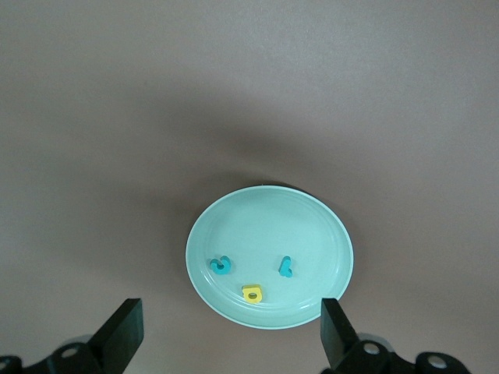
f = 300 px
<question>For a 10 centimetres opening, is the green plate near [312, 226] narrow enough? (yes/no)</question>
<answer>no</answer>
